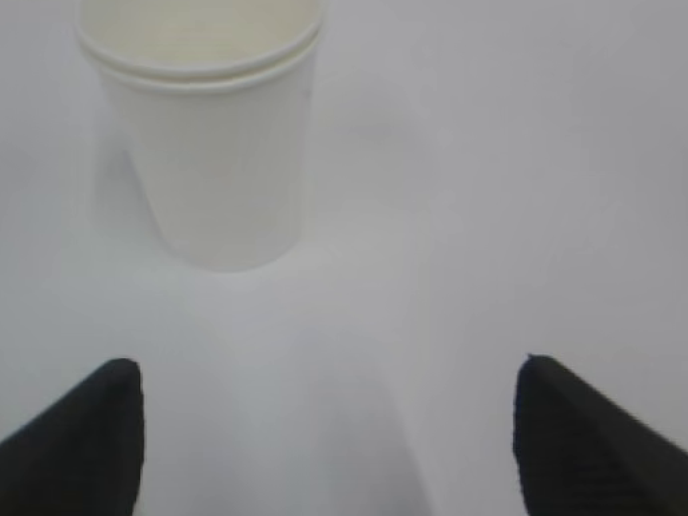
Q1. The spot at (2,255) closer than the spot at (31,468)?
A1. No

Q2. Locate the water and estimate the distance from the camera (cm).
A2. Not in frame

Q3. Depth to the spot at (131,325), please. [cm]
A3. 21.4

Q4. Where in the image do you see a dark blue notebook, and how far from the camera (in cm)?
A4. Not in the image

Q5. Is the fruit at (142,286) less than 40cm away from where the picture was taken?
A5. Not visible

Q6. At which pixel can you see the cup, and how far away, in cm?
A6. (213,110), 17.3cm

